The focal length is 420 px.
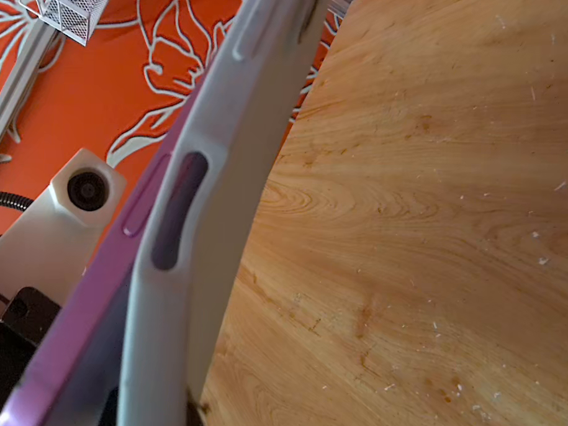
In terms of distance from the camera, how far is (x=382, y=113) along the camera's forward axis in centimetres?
51.3

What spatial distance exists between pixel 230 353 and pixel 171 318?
20.10 inches

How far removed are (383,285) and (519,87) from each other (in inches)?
6.86

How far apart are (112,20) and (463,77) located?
496mm

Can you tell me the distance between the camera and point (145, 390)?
0.060m

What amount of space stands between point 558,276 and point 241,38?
0.274 m

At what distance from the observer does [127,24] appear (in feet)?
2.058

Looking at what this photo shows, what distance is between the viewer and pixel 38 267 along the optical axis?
7.37 inches

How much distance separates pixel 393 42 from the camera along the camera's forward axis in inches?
22.16

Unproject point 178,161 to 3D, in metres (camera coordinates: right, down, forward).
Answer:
(-0.017, -0.008, 0.068)

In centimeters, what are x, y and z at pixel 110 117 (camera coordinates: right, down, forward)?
(-27.9, -14.5, 63.1)

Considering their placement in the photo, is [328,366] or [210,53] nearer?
[328,366]

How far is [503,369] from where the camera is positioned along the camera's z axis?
0.297 m

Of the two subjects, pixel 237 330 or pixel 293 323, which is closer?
pixel 293 323

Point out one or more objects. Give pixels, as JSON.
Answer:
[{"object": "case", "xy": [211, 192]}]

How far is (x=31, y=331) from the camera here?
0.525ft

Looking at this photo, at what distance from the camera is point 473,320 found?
12.77 inches

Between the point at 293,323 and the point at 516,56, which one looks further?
the point at 293,323
